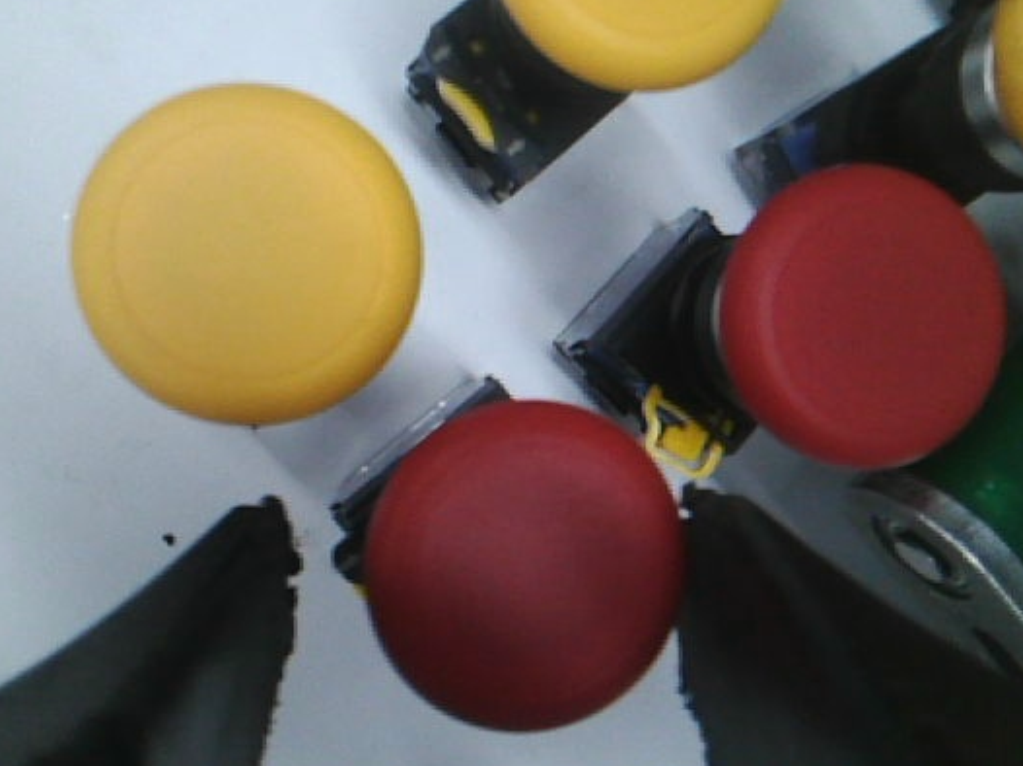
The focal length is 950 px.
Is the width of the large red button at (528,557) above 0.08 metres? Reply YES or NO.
NO

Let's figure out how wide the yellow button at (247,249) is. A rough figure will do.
Close to 0.04 metres.

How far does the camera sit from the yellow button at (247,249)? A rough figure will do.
Approximately 0.10 metres.

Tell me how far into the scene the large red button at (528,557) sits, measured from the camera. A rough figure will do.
That's 0.11 metres.

